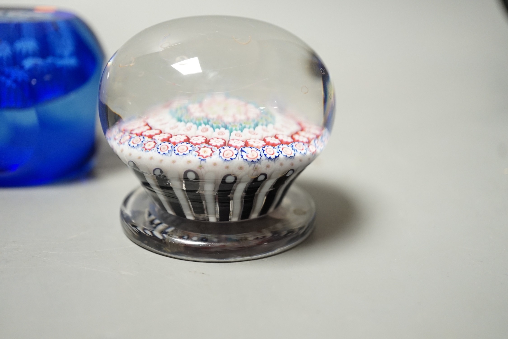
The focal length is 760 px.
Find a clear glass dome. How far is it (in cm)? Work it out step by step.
Location: (217, 113)
Opposite edges: (101, 107), (331, 119)
Span in the image = √((331 − 101)² + (119 − 107)²) = 230 px
True span ≈ 7.5 cm
Depth = focal length × true span / span in the image = 760 × 7.5 / 230 = 24.8 cm
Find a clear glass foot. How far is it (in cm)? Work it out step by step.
Location: (218, 233)
Opposite edges: (123, 231), (312, 227)
Span in the image = √((312 − 123)² + (231 − 227)²) = 189 px
True span ≈ 6.2 cm
Depth = focal length × true span / span in the image = 760 × 6.2 / 189 = 24.9 cm
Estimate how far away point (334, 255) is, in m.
0.248
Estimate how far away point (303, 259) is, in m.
0.244
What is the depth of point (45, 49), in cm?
29.2
